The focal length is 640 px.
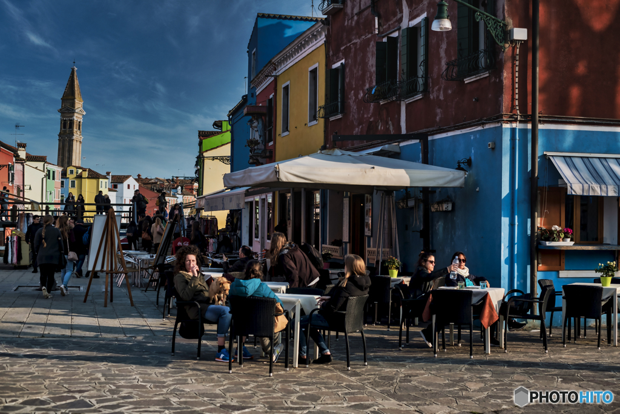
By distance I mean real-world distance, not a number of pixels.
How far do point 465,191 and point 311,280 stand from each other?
332cm

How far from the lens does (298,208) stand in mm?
19891

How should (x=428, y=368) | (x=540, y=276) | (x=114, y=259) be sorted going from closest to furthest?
(x=428, y=368) → (x=540, y=276) → (x=114, y=259)

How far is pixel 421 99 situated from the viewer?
41.1 feet

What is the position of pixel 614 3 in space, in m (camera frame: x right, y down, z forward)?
(5.01, -3.34, 10.60)

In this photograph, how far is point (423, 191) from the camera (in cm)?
1213

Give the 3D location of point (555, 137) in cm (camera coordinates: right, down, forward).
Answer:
(395, -111, 1037)

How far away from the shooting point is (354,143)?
15.6 metres

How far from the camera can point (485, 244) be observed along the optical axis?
10523mm

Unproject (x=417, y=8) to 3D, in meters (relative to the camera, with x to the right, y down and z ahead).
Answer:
(2.14, -3.94, 12.82)

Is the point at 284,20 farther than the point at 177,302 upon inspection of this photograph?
Yes

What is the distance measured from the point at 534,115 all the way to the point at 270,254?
15.2 ft

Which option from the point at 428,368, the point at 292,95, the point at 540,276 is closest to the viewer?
the point at 428,368

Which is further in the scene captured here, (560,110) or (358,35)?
(358,35)

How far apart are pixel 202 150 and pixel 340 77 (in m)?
32.5

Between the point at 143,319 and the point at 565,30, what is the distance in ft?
27.1

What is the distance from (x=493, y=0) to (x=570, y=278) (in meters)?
4.67

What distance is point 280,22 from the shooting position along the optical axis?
26.5 meters

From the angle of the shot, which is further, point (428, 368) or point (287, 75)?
point (287, 75)

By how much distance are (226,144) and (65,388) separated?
1611 inches

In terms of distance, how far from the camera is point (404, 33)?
1299 cm

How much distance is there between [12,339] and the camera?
8383 millimetres

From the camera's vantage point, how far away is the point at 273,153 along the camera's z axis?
75.2ft
